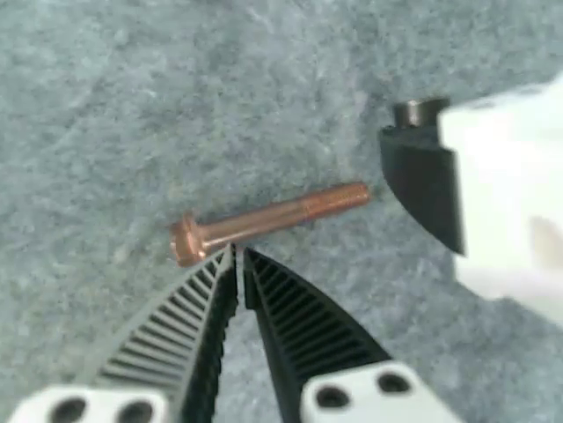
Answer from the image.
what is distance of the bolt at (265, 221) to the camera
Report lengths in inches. 5.8
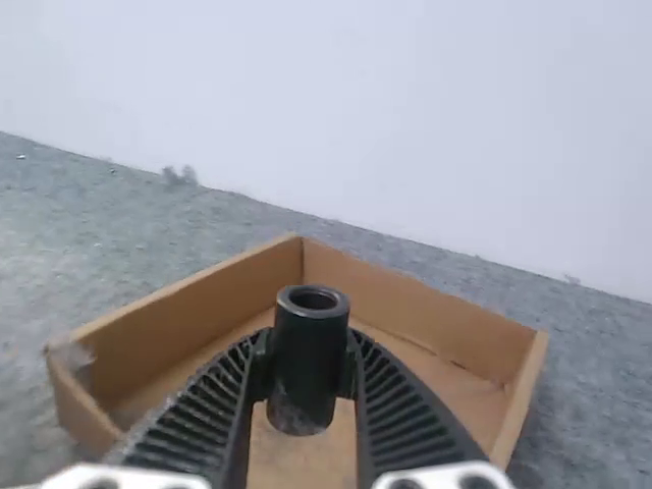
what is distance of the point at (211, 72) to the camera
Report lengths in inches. 17.3
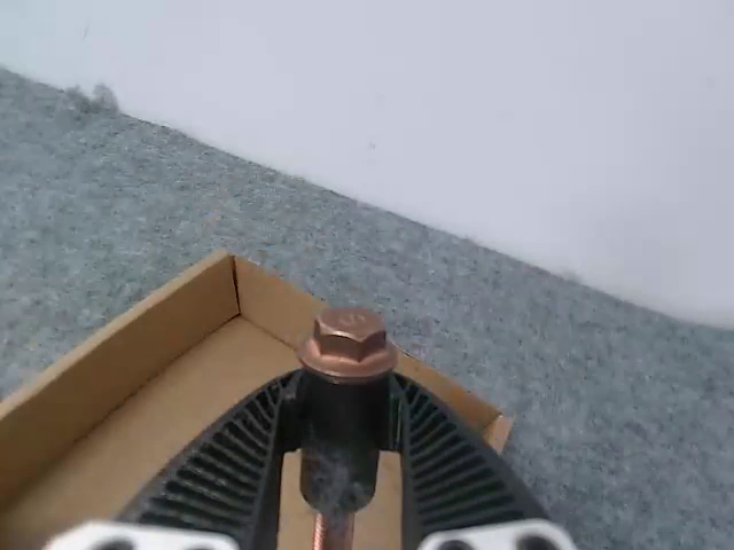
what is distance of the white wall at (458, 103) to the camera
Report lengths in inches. 13.0
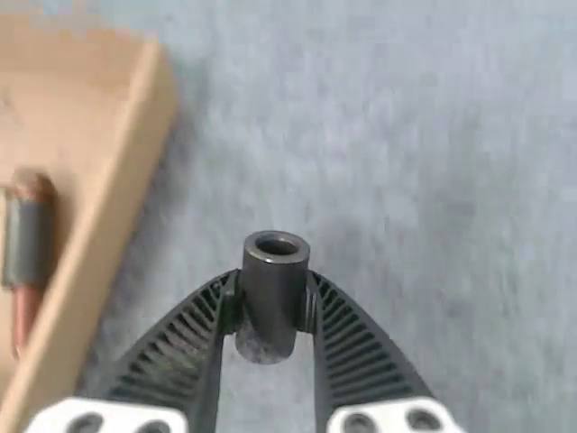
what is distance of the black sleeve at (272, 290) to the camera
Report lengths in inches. 4.5
